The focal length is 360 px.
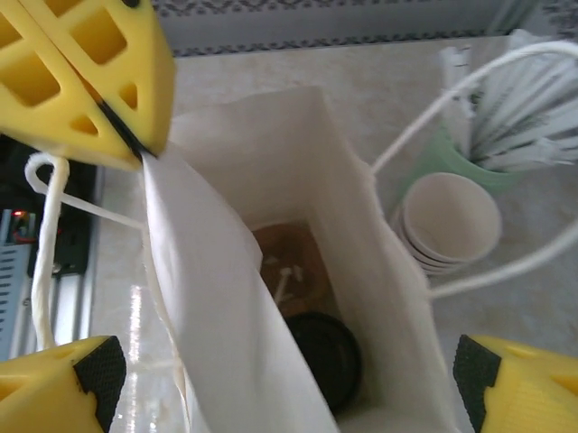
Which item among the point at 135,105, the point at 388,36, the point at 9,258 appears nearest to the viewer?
the point at 135,105

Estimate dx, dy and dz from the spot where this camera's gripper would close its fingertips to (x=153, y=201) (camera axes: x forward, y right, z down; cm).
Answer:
(1.0, -4.0, -4.1)

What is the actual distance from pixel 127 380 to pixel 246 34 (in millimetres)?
574

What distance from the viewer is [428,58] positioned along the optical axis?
0.610m

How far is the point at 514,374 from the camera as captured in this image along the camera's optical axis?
0.232 feet

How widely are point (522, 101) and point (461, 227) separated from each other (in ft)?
0.453

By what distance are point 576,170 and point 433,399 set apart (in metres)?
0.508

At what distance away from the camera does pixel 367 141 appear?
0.540 meters

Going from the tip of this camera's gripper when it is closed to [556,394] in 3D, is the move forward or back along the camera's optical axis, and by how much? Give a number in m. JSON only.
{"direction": "back", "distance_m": 0.032}

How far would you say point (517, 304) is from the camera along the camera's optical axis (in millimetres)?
448

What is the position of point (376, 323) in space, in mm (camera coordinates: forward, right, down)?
(284, 70, 83)

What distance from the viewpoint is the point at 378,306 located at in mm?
267

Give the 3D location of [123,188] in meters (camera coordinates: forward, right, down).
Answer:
(0.495, -0.232, -0.045)

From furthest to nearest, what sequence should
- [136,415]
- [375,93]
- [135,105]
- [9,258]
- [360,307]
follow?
[375,93] > [9,258] > [136,415] > [360,307] > [135,105]

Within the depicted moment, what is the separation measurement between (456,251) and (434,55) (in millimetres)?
405

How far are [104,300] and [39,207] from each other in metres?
0.133

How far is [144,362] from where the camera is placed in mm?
411

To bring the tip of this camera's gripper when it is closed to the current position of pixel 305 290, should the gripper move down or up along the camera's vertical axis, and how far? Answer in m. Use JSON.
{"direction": "down", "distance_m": 0.047}

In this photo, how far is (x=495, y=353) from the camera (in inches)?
3.06

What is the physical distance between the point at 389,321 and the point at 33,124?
235 mm

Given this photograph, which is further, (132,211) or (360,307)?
(132,211)

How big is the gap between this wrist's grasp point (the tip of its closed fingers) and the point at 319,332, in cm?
22.7

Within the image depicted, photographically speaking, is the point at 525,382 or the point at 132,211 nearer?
the point at 525,382

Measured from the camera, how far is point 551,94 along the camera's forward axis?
33.0 centimetres

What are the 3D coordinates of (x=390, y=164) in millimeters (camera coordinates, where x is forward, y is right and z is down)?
(525, 150, -83)

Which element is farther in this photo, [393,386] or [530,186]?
[530,186]

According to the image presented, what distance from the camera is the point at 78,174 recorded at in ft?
1.543
